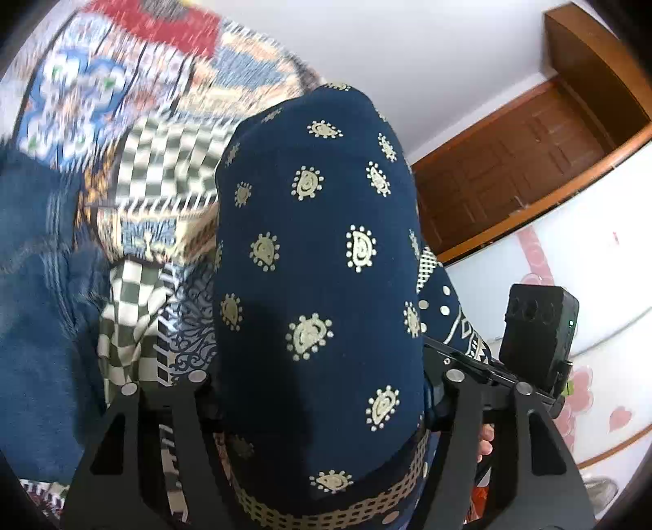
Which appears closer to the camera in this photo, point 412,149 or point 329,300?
point 329,300

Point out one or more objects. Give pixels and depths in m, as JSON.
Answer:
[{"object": "navy garment", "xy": [317, 228], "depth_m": 0.068}, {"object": "patchwork bedspread", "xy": [163, 171], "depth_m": 0.164}, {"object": "wooden door", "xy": [509, 163], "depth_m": 1.353}]

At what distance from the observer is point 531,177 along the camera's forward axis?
125.1 centimetres

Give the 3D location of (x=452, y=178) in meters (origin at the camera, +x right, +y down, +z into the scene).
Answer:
(0.966, -0.659, 1.680)

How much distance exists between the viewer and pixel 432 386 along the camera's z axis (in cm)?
7.7

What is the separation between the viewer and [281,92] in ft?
0.89

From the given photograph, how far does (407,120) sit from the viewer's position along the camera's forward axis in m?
1.50

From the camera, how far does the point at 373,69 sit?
103.6 centimetres

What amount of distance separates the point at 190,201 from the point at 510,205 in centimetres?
188.4

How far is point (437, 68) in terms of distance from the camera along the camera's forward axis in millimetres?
1051

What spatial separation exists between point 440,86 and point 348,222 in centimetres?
177.5

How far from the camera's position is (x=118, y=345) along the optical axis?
0.334ft

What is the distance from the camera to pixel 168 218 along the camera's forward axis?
0.523ft

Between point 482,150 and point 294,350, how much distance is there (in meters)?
2.06

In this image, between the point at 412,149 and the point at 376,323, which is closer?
the point at 376,323

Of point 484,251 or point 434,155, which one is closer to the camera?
point 484,251

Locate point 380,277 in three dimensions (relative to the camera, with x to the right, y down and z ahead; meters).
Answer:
(0.015, 0.004, 0.069)

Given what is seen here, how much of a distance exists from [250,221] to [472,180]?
1.96m
